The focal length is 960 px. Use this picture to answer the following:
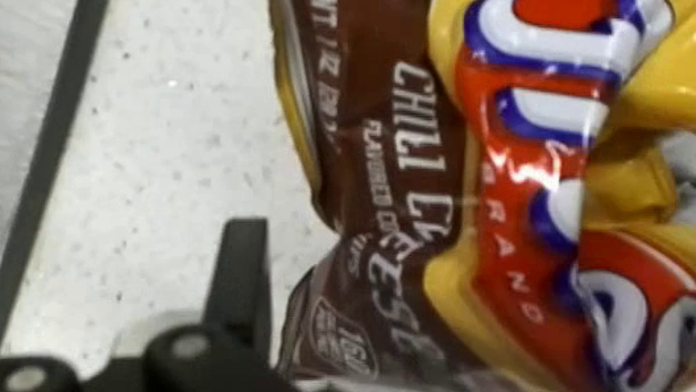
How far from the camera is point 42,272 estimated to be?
0.26m

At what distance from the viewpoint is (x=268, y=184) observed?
23.7 cm

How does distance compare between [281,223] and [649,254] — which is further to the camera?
[281,223]

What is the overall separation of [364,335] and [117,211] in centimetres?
8.5

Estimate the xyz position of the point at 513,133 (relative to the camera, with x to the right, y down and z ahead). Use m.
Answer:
(0.027, -0.010, 0.156)

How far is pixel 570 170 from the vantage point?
0.15 m

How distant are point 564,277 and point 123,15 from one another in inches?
4.95

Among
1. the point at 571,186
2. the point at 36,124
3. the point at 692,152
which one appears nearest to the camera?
the point at 571,186

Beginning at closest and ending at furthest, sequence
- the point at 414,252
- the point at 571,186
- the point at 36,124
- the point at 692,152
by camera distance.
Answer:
the point at 571,186, the point at 414,252, the point at 692,152, the point at 36,124

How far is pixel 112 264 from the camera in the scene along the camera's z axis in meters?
0.25

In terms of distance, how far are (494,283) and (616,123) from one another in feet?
0.12

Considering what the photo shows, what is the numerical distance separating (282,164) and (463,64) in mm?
82

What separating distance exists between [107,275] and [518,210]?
5.34 inches

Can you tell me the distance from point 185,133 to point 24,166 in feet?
0.14

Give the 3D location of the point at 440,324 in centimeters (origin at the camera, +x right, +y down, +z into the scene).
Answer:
(1.7, 2.3, 17.8)

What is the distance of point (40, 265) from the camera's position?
25.8cm

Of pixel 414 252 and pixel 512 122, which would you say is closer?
pixel 512 122

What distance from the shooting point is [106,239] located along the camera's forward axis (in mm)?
252

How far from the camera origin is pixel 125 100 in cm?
23.6

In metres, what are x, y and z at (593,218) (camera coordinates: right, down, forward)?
(0.046, 0.004, 0.180)

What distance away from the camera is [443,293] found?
17.5 centimetres

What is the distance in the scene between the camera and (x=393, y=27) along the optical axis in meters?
0.17

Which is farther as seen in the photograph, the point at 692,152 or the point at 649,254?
the point at 692,152
